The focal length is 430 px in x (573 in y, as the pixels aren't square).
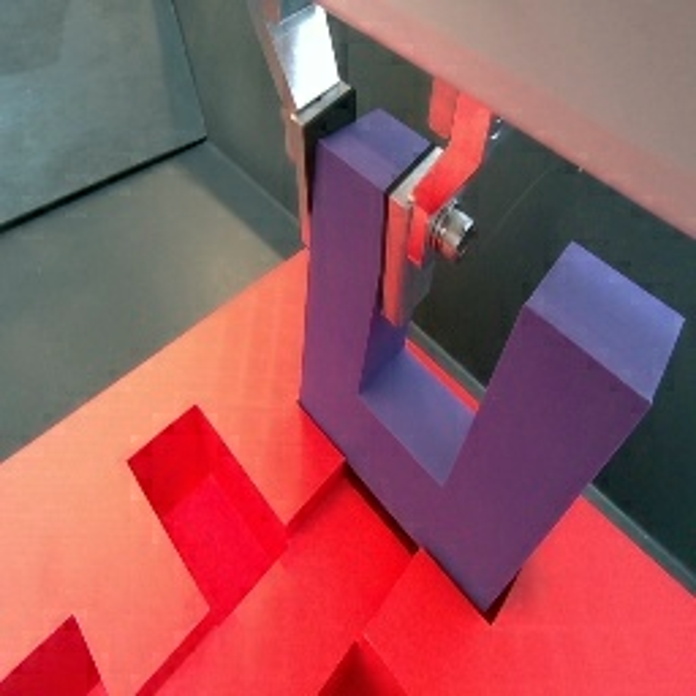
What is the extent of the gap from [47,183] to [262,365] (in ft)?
0.87

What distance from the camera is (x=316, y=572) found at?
166 mm

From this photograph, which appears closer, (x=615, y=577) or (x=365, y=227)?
(x=365, y=227)

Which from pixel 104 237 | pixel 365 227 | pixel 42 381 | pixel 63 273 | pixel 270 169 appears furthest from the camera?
pixel 270 169

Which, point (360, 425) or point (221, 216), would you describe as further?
point (221, 216)

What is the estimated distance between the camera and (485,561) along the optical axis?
145mm

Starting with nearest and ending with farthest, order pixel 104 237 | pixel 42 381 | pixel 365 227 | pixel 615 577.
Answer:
pixel 365 227, pixel 615 577, pixel 42 381, pixel 104 237

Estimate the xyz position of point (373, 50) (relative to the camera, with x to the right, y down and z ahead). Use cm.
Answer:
(2.2, -14.8, 27.9)

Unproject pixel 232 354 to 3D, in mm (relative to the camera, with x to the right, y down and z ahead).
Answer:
(-53, 3, 208)

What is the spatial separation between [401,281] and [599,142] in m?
0.07

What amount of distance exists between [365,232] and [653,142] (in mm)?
78

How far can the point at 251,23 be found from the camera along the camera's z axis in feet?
1.15

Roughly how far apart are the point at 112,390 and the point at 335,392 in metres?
0.10

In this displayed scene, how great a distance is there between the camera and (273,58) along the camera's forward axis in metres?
0.12

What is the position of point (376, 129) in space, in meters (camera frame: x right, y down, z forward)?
(0.012, -0.053, 0.136)

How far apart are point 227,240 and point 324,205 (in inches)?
8.72

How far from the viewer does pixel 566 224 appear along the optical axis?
229mm

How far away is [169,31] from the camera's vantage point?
406 millimetres

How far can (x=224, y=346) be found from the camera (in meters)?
0.21

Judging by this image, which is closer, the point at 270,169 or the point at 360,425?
the point at 360,425

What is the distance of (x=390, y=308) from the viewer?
13.8cm

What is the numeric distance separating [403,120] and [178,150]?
0.772 feet

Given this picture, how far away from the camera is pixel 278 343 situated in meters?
0.21
